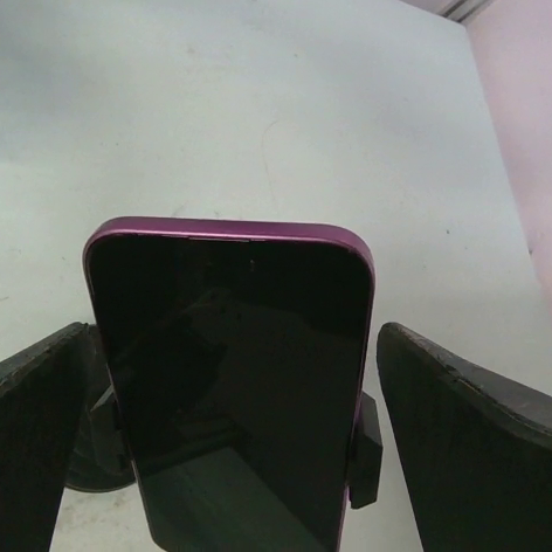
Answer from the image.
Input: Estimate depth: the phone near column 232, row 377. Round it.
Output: 0.14 meters
